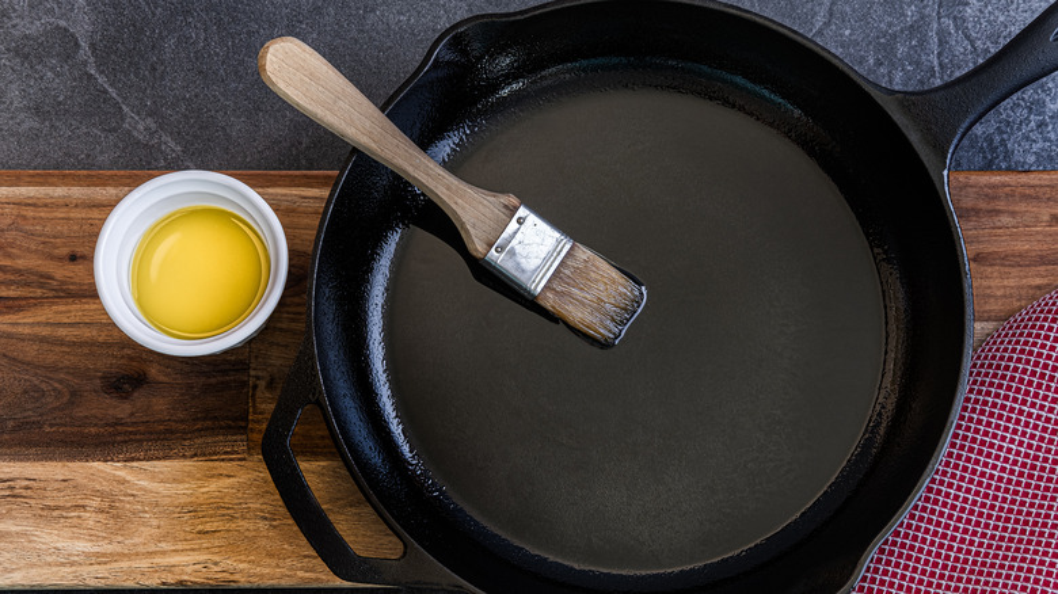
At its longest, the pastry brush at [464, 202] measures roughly 21.2 cm.
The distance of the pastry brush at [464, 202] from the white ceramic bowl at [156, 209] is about 14.1 cm.
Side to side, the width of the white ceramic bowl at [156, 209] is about 8.7 cm.
